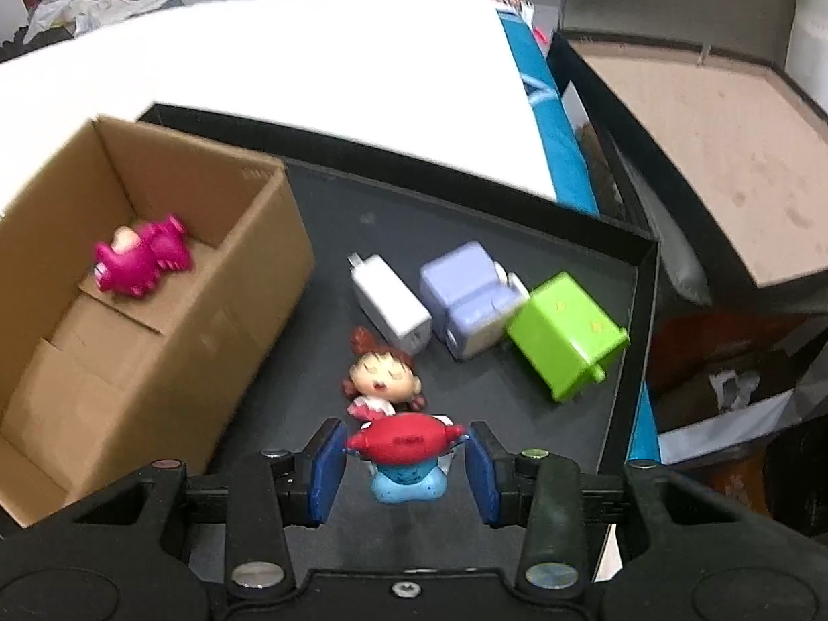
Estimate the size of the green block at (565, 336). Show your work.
Actual size ≈ 5.0 cm
Opposite edges: (534, 369), (598, 304)
Apparent size = √((598 - 534)² + (369 - 304)²) = 91 px
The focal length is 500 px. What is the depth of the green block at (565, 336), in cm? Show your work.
Depth = focal length × actual size / apparent size = 500 × 5.0 / 91 = 27.5 cm
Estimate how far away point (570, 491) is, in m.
0.080
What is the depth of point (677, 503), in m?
0.077
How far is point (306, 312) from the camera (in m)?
0.311
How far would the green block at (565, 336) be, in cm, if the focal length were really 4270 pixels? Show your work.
Depth = focal length × actual size / apparent size = 4270 × 5.0 / 91 = 234.6 cm
